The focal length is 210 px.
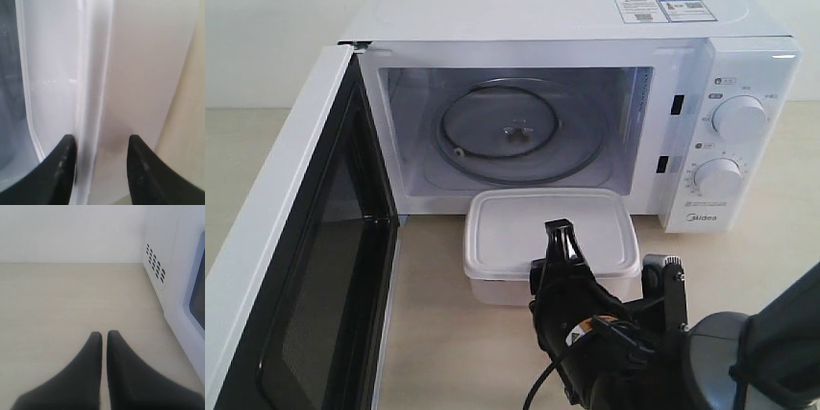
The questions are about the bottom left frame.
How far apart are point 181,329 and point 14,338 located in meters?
0.28

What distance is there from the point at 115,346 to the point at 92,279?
1.573 ft

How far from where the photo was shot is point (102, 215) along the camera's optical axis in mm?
572

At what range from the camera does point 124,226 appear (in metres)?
0.59

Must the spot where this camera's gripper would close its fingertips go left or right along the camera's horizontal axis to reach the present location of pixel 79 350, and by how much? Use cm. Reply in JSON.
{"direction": "left", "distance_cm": 4.1}

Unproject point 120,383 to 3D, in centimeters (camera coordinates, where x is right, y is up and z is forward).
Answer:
(0.6, -2.4, 6.7)

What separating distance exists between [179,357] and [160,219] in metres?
0.30

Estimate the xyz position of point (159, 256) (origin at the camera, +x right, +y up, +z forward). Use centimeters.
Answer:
(12.4, 11.1, 45.4)

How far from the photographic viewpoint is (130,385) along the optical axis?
64 mm

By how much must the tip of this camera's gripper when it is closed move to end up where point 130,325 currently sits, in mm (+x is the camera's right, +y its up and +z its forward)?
(51, -9, 283)

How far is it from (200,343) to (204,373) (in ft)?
0.12

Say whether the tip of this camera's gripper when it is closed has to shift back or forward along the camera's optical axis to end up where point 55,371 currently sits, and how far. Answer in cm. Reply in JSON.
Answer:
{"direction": "forward", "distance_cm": 19.6}

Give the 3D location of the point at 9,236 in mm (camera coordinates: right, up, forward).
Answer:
(-269, 205, 607)

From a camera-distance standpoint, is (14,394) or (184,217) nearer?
(14,394)

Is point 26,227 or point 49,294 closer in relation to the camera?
point 49,294

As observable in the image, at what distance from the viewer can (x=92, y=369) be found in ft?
0.25

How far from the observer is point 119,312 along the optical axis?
0.44m

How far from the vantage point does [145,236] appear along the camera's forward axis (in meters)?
0.59

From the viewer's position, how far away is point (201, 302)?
296 mm

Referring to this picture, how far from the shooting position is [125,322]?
1.354ft

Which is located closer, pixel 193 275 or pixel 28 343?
pixel 193 275

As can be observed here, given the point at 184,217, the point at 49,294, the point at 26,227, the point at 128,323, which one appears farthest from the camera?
the point at 26,227

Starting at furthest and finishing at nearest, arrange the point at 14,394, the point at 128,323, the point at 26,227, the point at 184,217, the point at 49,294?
the point at 26,227 > the point at 49,294 > the point at 128,323 > the point at 184,217 > the point at 14,394

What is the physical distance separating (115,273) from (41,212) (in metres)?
0.26

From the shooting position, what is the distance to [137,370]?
0.249 feet

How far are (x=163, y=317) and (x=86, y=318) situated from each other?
0.15 meters

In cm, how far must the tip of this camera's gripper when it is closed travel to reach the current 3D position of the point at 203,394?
23.3
